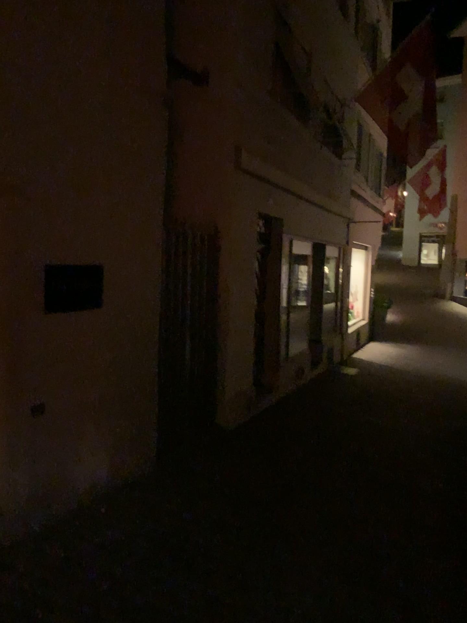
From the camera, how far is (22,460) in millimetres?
3131

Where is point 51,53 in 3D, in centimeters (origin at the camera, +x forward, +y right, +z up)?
(301, -106, 146)

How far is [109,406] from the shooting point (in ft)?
12.6

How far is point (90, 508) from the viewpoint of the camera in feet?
11.4

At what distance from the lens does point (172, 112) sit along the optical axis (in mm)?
4188

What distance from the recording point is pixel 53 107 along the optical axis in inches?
121

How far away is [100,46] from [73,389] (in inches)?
89.4

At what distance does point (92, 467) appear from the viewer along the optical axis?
3.71 meters

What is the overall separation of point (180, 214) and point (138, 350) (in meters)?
1.30

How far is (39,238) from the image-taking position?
10.1 feet

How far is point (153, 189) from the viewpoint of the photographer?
4043 millimetres

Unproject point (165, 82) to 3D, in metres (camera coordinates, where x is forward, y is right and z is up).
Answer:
(4.02, -0.52, 1.73)

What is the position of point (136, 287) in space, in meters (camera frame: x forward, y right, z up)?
(3.99, -0.74, 0.14)

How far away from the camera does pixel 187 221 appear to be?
4.72 metres

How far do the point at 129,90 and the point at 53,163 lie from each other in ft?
3.15
